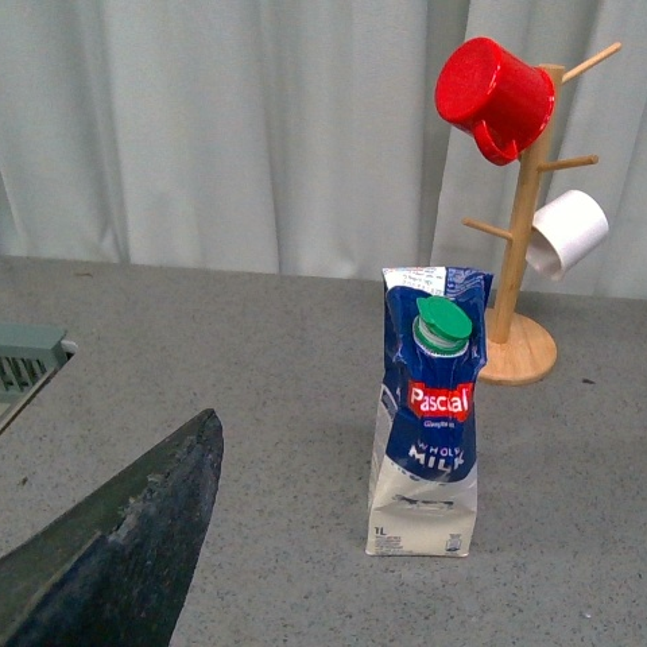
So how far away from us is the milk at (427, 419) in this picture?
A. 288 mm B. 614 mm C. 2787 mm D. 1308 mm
A. 288 mm

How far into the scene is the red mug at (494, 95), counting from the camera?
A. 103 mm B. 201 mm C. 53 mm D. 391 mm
D. 391 mm

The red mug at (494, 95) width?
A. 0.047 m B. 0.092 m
B. 0.092 m

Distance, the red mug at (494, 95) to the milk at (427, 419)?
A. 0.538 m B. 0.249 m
B. 0.249 m

